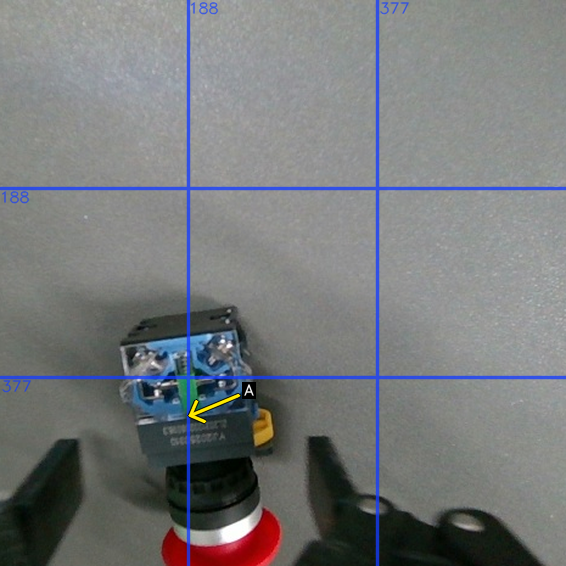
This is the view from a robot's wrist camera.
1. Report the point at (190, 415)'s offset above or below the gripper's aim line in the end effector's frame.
3.2 cm up.
